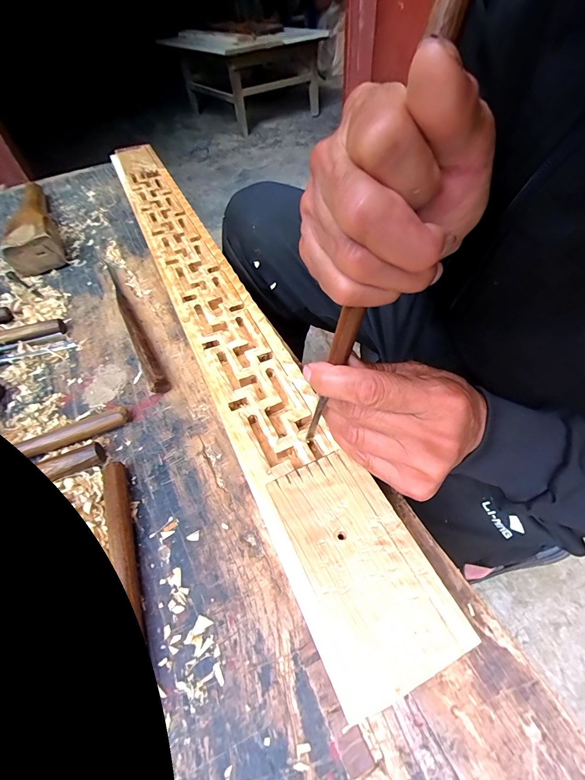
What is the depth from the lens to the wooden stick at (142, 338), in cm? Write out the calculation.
Opposite edges: (107, 265), (164, 393)
Actual size across the view: about 16.3 cm
Size in pixels = sqrt((164 - 107)^2 + (393 - 265)^2) = 140 px
Focal length: about 340 px
Depth = focal length * actual size / size in pixels = 340 * 16.3 / 140 = 39.6 cm
